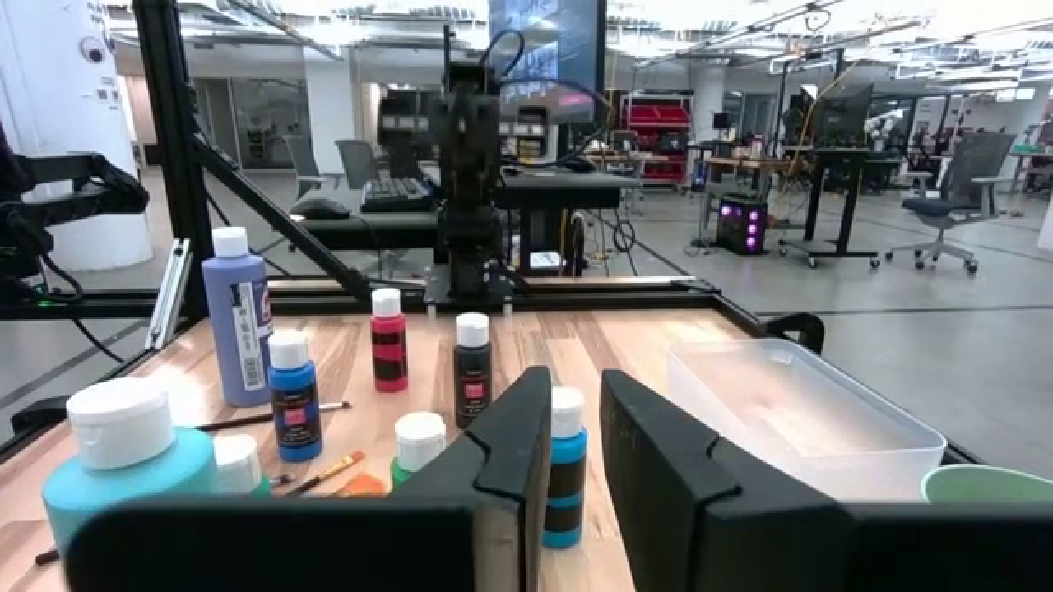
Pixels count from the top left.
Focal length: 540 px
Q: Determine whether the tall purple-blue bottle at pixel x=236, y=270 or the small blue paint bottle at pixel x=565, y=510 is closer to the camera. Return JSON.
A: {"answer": "small blue paint bottle"}
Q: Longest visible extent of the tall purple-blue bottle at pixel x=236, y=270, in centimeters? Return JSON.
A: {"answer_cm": 17}
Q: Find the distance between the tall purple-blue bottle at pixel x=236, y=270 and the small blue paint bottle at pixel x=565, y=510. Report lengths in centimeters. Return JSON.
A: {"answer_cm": 35}
